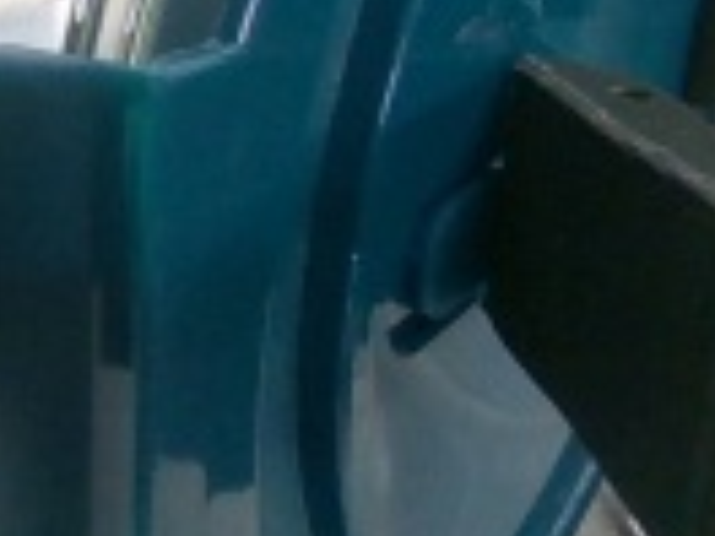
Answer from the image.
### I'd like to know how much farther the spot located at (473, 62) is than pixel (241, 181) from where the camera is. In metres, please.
Roughly 0.023 metres.

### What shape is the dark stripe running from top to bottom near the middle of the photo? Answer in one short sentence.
It is a long, narrow, slightly curved band.

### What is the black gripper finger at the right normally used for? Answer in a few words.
Gripping and holding objects

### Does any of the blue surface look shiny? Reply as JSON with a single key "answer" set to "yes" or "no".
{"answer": "yes"}

